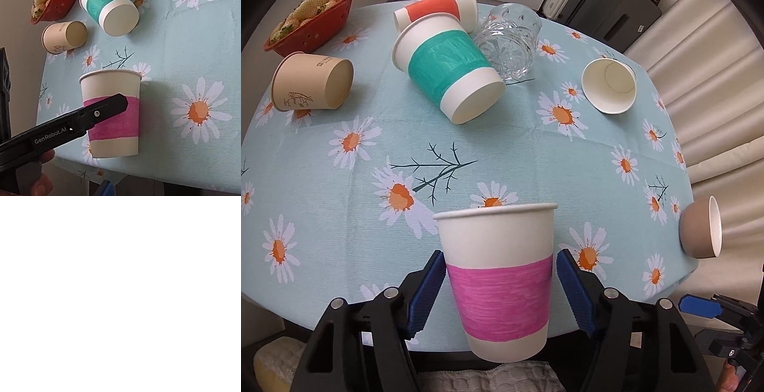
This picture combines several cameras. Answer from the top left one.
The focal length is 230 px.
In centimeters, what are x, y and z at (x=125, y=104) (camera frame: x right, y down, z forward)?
(0.6, 0.6, 23.0)

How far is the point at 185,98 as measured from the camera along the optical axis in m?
0.228

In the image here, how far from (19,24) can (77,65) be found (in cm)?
53.9

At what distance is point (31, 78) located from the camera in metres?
0.835

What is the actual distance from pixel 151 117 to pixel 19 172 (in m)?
0.156

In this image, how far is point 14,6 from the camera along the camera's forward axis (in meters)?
0.786

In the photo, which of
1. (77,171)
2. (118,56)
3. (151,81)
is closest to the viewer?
(151,81)

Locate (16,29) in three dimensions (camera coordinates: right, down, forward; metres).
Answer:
(-0.420, -0.273, 0.796)

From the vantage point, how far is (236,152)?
0.173 meters

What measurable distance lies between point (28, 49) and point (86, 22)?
476 millimetres

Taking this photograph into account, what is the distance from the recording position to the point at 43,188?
19.7cm

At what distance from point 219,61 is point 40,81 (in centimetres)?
77.3

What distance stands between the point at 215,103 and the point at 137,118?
88 millimetres

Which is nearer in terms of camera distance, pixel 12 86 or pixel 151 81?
pixel 151 81

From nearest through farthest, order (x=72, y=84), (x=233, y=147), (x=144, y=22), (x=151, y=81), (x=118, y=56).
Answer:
(x=233, y=147), (x=151, y=81), (x=144, y=22), (x=118, y=56), (x=72, y=84)

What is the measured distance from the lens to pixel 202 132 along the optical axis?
0.204 m

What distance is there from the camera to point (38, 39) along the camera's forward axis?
2.820 feet

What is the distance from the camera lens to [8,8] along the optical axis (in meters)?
0.769

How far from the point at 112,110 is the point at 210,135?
3.80 inches

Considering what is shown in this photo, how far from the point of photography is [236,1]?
0.202 metres

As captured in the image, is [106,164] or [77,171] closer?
[106,164]

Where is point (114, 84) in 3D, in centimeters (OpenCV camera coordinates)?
(-0.7, -1.4, 23.4)
